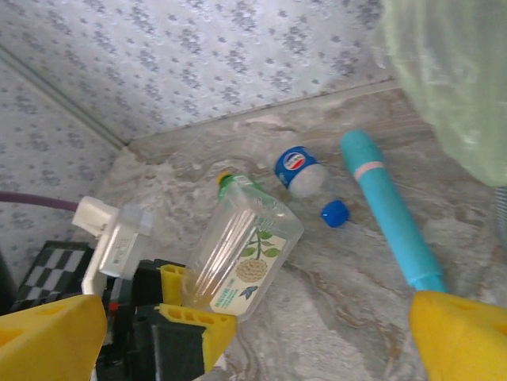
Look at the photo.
To align with the gripper, the teal pen-like tube located at 363,158 must be shifted in the image frame to the left.
Side of the blue-capped bottle located at 306,178 the gripper is on (as seen in the image): left
